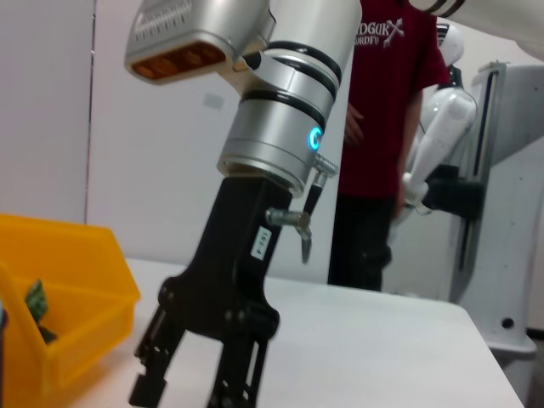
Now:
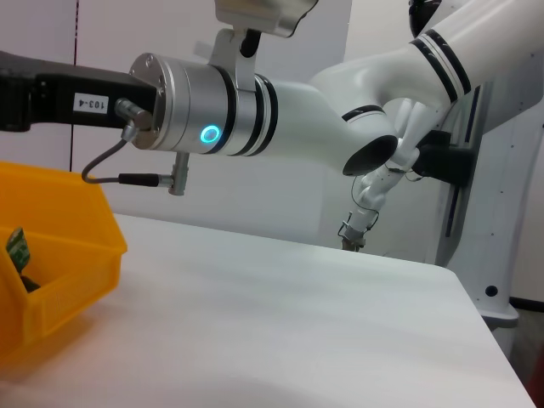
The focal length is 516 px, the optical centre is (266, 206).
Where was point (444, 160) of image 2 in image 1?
[454, 193]
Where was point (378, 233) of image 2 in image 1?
[391, 266]
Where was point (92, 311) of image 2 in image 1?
[106, 358]
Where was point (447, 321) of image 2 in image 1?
[456, 362]
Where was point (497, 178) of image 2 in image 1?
[508, 210]
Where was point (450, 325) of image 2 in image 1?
[460, 365]
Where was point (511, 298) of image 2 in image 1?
[528, 329]
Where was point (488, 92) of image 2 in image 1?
[494, 125]
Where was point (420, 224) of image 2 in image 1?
[433, 257]
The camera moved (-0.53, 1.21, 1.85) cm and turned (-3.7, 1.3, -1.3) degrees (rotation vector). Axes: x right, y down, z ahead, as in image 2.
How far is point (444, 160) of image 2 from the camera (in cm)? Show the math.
Same point in image 1: (454, 193)
Lens distortion: small
Corrected for the turn = (454, 193) rotated by (3.7, -1.3, 1.3) degrees = (442, 164)
Shift in y = 164 - 160 = 4 px, too small to triangulate
Estimated depth: about 189.0 cm
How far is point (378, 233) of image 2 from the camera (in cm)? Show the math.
Same point in image 1: (391, 266)
Lens distortion: small
Corrected for the turn = (391, 266) rotated by (3.7, -1.3, 1.3) degrees = (377, 235)
Shift in y = 235 - 233 = 2 px, too small to triangulate
Estimated depth: about 263.0 cm
